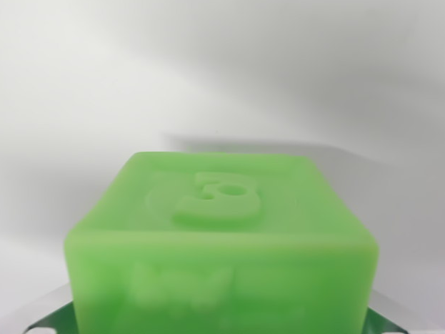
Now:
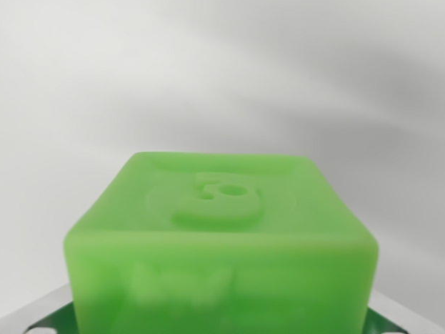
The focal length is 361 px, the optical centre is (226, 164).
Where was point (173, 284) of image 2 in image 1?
moved
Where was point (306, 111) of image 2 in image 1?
[435, 172]
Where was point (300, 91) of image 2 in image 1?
[430, 137]
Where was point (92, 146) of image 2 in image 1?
[56, 216]
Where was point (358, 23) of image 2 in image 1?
out of view
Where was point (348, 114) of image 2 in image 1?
out of view
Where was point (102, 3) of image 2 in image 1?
out of view
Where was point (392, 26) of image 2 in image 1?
out of view
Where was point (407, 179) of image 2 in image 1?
out of view
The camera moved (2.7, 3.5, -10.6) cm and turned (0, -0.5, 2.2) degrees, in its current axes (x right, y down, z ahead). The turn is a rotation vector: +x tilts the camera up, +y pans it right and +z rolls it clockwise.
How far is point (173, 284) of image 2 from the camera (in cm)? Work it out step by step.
Same point in image 1: it moved, so can't triangulate
Depth ≈ 7.0 cm
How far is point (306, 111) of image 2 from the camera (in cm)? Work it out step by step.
Same point in image 1: (435, 172)
Lens distortion: small
With the camera's turn undone = (435, 172) rotated by (0, 0.5, -2.2) degrees = (439, 164)
Parallax in x = 439 - 306 = 133 px
Pixels from centre = 439 - 226 = 213 px
Depth = (focal length × move right - pixels from centre × move ahead) / parallax = (361 × 2.7 - 213 × (-10.6)) / 133 = (974.7 - (-2257.8)) / 133 = 3232.5 / 133 = 24.3 cm
